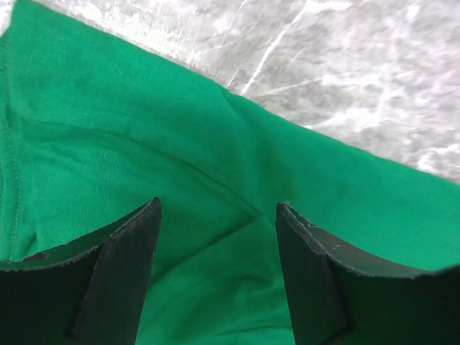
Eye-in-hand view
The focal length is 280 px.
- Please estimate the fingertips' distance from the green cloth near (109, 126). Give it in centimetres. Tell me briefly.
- Distance from the fingertips to the green cloth: 7.3 cm.
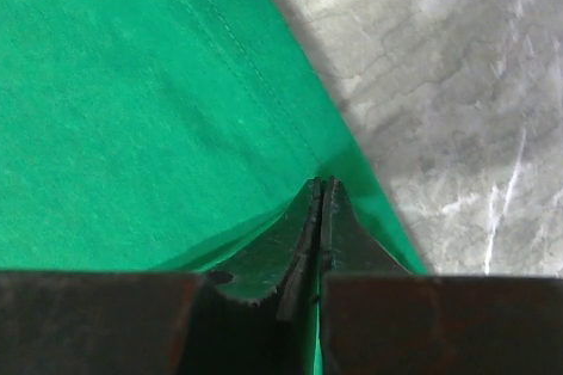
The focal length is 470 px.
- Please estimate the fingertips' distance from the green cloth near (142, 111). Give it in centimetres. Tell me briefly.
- Distance from the fingertips to the green cloth: 6.3 cm.
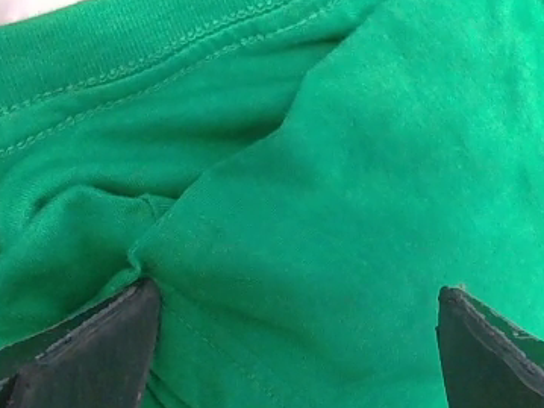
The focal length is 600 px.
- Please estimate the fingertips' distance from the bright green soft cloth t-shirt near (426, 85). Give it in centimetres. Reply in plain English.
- Distance from the fingertips to the bright green soft cloth t-shirt: 7.1 cm.
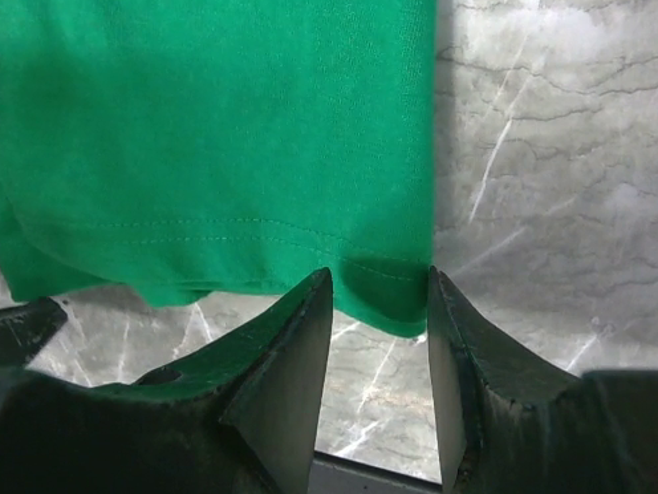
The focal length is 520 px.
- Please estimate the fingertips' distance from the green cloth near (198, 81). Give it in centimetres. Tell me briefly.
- Distance from the fingertips to the green cloth: 7.9 cm.
